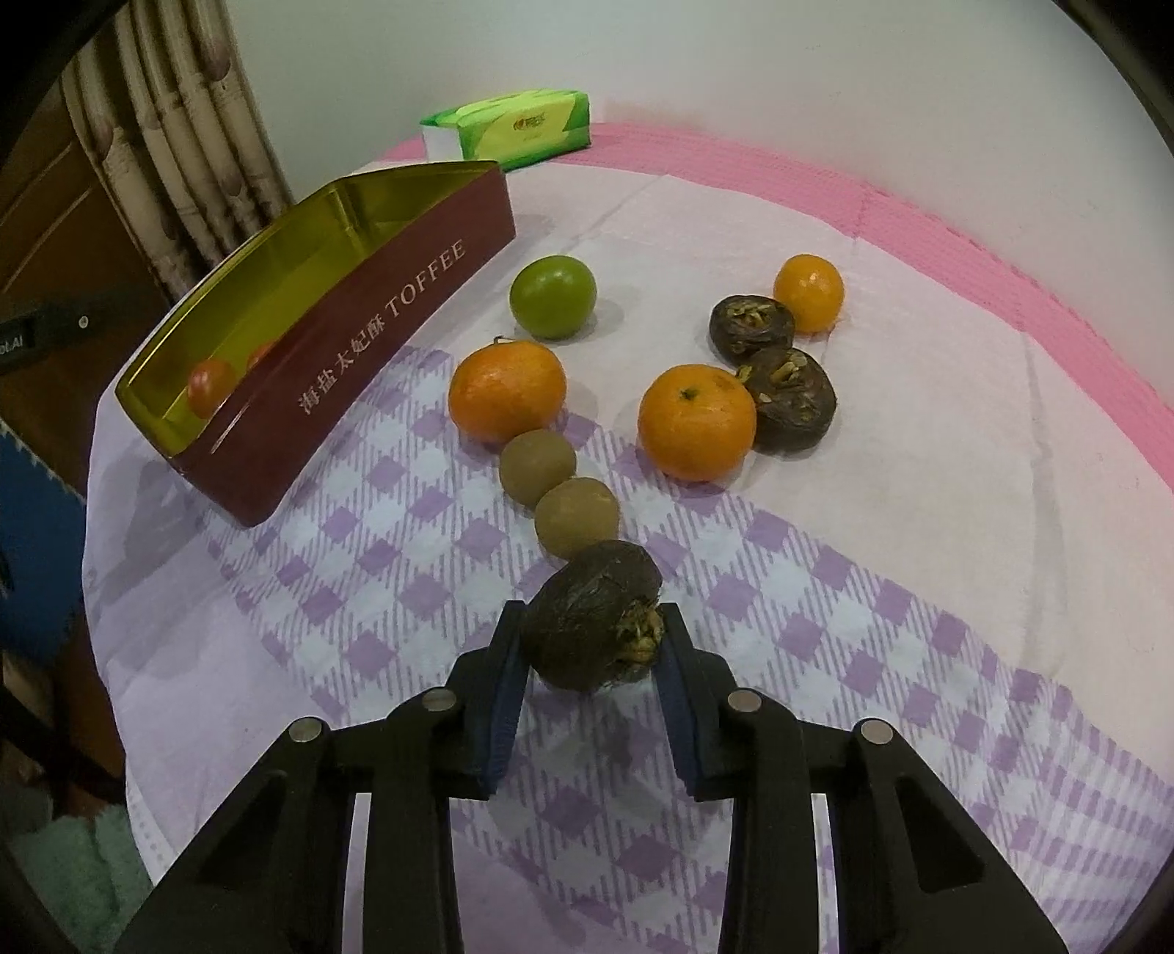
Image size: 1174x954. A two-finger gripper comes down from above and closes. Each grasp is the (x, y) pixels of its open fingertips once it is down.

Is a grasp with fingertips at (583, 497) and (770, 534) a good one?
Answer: No

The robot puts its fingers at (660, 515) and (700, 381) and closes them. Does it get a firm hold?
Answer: Yes

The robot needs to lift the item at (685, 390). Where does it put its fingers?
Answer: [[608, 426], [777, 464]]

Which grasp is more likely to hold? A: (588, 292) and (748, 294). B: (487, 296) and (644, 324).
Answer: B

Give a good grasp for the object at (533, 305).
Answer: [[491, 319], [621, 318]]

